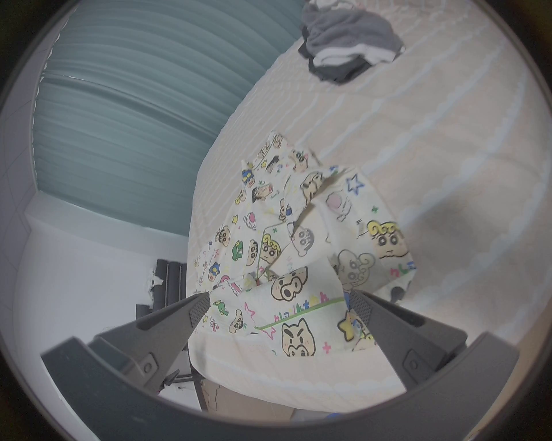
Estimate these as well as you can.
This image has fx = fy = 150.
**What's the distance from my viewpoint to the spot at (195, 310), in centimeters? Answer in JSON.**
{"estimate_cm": 7.2}

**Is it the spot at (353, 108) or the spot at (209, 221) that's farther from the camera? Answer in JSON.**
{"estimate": "spot at (209, 221)"}

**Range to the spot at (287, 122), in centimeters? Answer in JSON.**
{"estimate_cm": 33.7}

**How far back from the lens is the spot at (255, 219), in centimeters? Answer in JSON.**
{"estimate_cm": 31.1}

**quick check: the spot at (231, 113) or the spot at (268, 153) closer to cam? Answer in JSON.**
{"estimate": "spot at (268, 153)"}

